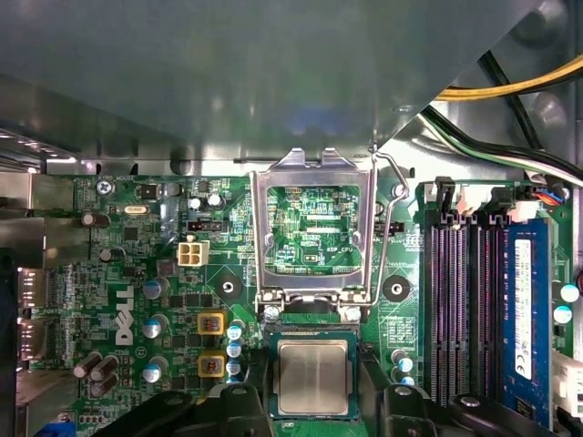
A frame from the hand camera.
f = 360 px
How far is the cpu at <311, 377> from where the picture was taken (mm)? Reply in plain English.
Its depth is about 153 millimeters.
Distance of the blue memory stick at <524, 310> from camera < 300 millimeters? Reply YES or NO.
YES
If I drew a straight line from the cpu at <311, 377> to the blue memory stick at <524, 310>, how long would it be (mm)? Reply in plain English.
I get 89 millimeters.
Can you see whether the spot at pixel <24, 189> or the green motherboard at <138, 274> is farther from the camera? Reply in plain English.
The green motherboard at <138, 274> is further away.
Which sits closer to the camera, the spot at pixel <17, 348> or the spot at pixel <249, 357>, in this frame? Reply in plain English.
The spot at pixel <17, 348>, it seems.
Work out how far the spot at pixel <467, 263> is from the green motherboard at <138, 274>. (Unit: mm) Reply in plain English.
About 148 millimeters apart.
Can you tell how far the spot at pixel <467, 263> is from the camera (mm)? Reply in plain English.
Around 162 millimeters.
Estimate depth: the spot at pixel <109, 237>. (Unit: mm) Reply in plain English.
Looks like 161 millimeters.
